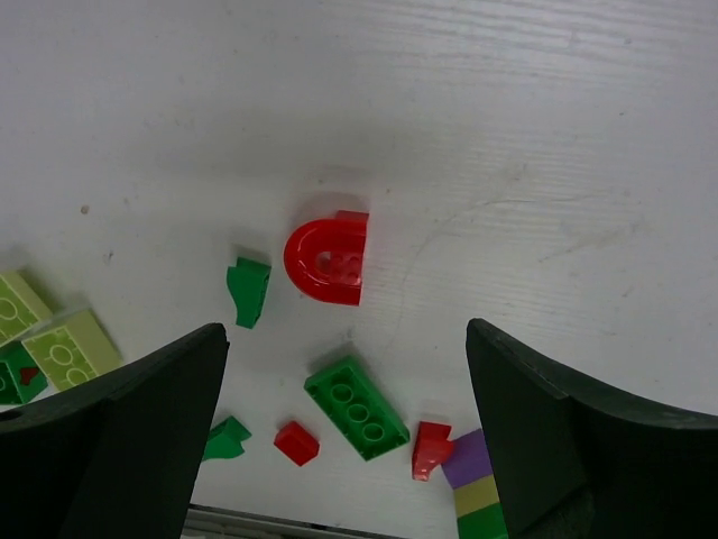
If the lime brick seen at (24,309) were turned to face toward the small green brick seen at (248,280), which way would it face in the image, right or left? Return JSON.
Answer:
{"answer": "right"}
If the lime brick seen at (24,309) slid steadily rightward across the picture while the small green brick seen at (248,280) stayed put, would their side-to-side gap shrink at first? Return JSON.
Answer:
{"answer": "yes"}
